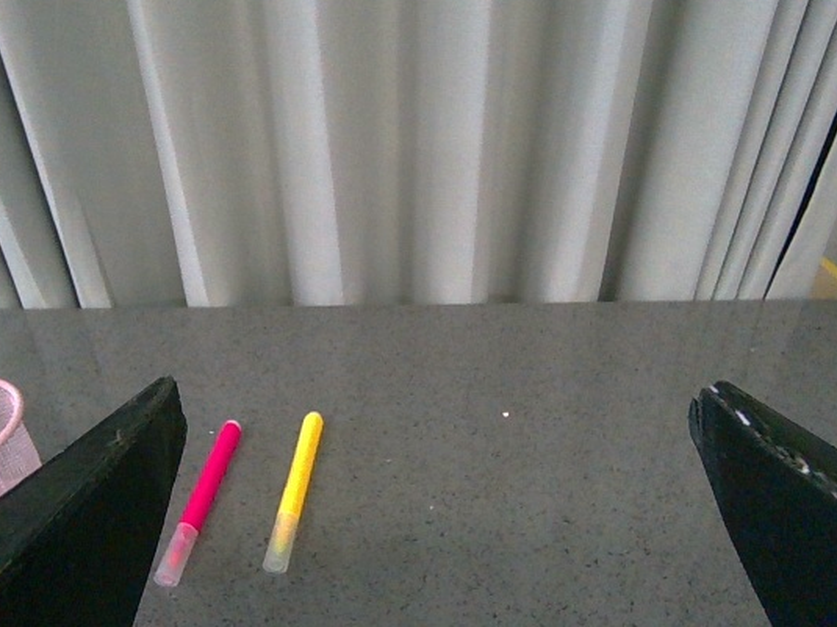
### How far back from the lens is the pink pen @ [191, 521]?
0.408m

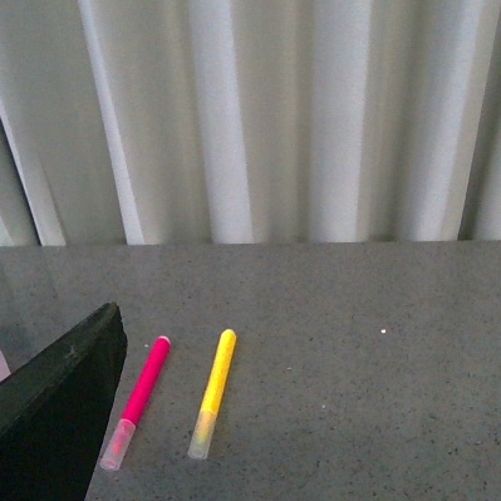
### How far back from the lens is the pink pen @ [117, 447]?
0.389m

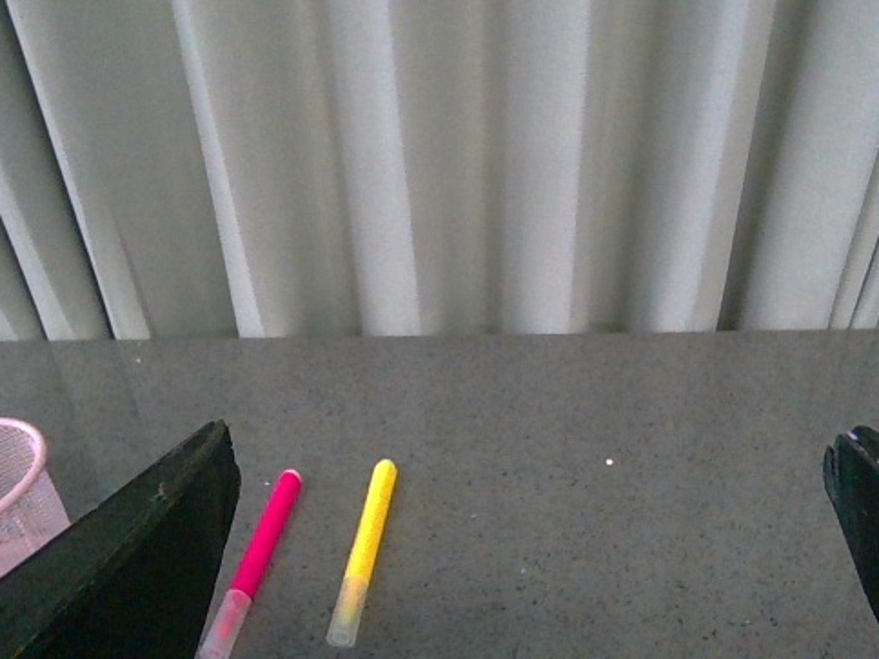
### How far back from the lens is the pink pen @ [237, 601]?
0.402m

